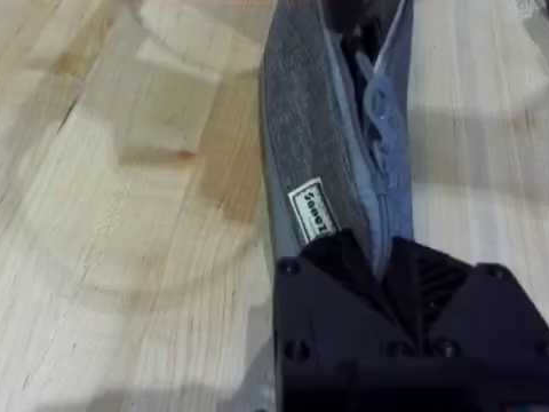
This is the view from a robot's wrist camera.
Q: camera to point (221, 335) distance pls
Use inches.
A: Relative to the camera, point (221, 335) sits at a depth of 8.8 in.
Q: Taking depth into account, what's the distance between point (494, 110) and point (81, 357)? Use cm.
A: The Euclidean distance from point (494, 110) to point (81, 357) measures 33.7 cm.
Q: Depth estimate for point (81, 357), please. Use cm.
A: The camera sees point (81, 357) at a depth of 20.8 cm.
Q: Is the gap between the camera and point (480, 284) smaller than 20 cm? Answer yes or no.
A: yes
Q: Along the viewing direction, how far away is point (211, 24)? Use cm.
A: The distance from the camera to point (211, 24) is 33.9 cm.
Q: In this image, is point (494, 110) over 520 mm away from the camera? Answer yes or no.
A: no
